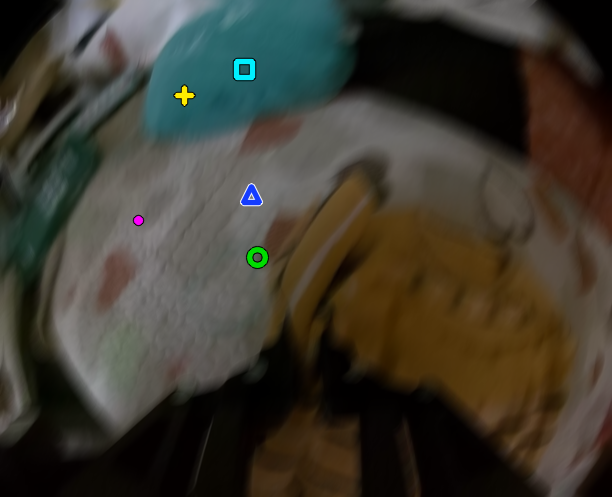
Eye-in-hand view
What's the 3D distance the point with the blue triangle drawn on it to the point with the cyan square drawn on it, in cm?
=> about 18.9 cm
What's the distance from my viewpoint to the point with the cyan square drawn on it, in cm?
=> about 23.5 cm
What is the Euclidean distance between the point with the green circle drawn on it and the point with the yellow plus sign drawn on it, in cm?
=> about 28.2 cm
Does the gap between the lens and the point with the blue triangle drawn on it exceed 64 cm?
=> no
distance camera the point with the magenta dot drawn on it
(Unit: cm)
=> about 27.7 cm
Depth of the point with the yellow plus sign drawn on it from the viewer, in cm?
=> about 25.5 cm
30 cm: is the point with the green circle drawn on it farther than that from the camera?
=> no
